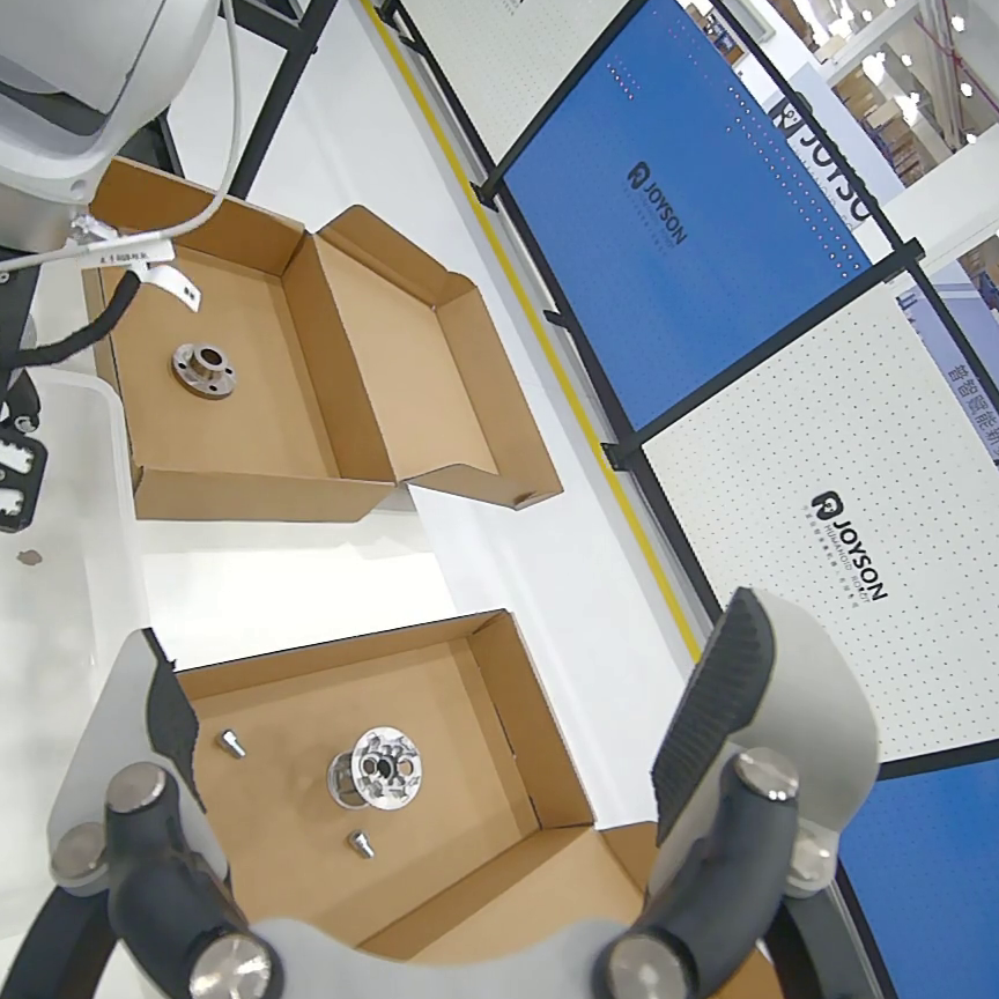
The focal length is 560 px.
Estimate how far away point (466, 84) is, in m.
2.430
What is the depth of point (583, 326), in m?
2.235
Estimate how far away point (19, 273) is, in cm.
20.1
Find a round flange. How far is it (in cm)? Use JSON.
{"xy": [200, 367], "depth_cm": 47.0}
